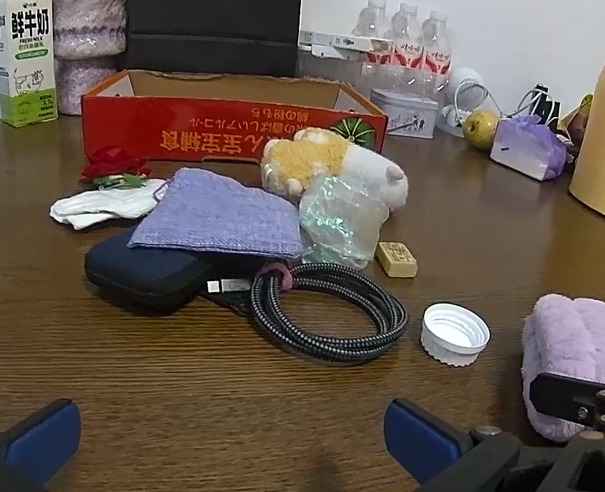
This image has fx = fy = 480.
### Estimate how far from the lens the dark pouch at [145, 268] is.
About 24.5 cm.

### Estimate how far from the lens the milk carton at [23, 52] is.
About 54.9 cm.

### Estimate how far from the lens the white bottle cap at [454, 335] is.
About 25.9 cm.

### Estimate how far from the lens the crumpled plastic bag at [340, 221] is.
About 30.6 cm.

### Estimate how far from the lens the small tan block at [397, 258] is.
About 33.1 cm.

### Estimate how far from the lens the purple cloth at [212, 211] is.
About 30.1 cm.

